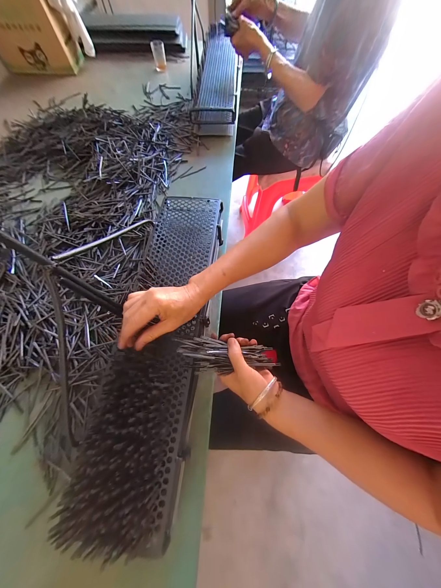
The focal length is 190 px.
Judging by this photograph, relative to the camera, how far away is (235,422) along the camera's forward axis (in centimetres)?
45.1

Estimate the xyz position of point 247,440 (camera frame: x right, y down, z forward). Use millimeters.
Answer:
(61, 325, 429)

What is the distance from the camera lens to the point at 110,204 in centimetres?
52.5

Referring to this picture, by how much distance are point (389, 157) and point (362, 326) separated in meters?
0.174

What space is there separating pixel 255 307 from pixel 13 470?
0.548 metres

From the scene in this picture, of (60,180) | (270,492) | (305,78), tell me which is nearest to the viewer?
(305,78)

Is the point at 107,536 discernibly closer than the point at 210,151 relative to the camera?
Yes

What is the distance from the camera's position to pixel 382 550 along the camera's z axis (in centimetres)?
71.8

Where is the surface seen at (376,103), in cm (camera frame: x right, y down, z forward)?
(54.9, -67.1, 68.1)

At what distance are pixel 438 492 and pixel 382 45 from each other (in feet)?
2.988

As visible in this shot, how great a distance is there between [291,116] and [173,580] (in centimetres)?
117.9

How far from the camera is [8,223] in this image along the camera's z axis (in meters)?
0.543

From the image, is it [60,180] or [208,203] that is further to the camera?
[60,180]

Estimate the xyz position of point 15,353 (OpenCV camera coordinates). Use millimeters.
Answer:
(-426, 122, 402)

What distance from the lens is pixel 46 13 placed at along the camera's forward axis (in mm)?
785

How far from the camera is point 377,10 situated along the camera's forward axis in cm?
45.2

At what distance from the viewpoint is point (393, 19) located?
45.6 centimetres

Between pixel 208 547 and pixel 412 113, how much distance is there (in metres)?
1.229

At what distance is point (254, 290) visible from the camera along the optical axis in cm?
50.5

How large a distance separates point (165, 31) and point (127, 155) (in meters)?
0.931

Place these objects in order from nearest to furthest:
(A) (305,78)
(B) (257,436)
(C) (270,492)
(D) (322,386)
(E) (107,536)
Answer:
(E) (107,536) < (D) (322,386) < (B) (257,436) < (A) (305,78) < (C) (270,492)

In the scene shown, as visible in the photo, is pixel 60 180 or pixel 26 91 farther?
pixel 26 91

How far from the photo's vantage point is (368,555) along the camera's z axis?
2.340 feet
